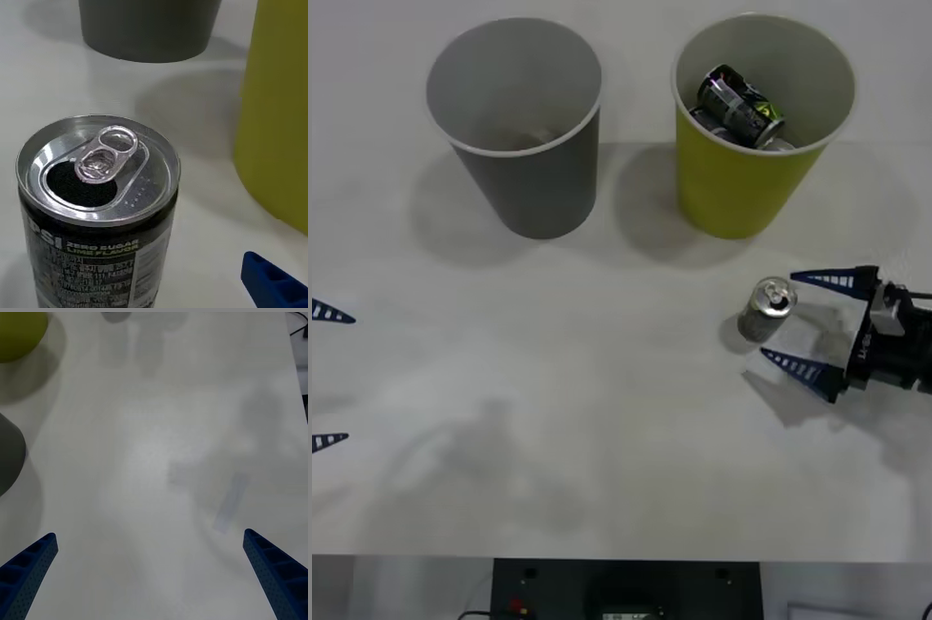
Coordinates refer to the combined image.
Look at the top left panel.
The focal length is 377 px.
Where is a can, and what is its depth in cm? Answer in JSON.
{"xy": [98, 235], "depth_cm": 10.5}
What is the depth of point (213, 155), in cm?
29.3
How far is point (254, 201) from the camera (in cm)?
25.5
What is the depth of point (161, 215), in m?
0.11
